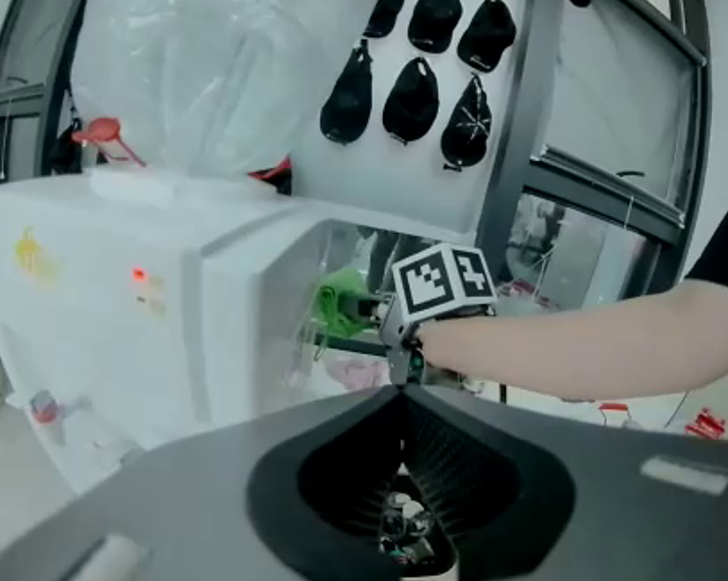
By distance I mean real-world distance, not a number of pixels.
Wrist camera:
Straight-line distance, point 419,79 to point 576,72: 0.51 m.
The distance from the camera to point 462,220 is 0.74 m.
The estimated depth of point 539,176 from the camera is 0.62 m.
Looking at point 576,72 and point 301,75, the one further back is point 576,72.
